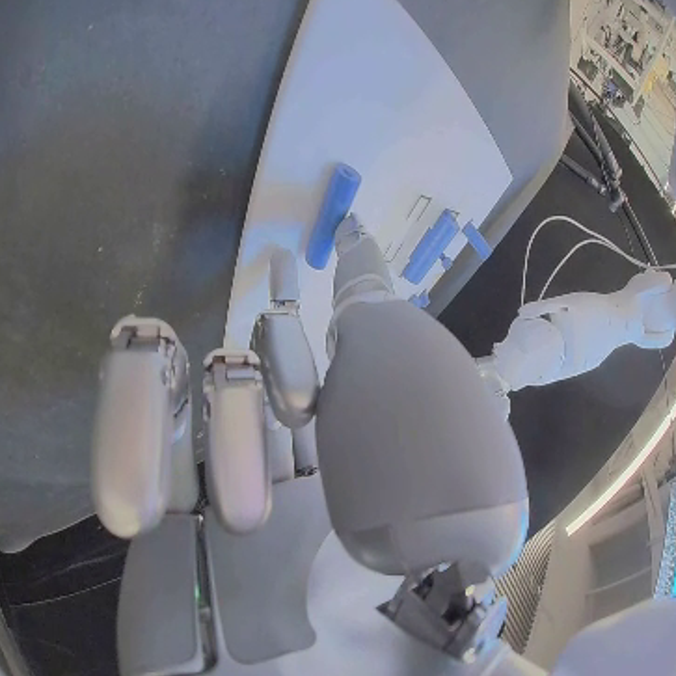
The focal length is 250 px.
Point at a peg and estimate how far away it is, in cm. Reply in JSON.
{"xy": [336, 215], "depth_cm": 12.7}
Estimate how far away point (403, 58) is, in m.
0.091
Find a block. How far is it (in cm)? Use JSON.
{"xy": [431, 244], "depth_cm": 20.5}
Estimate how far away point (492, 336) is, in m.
0.714
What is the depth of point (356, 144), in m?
0.117
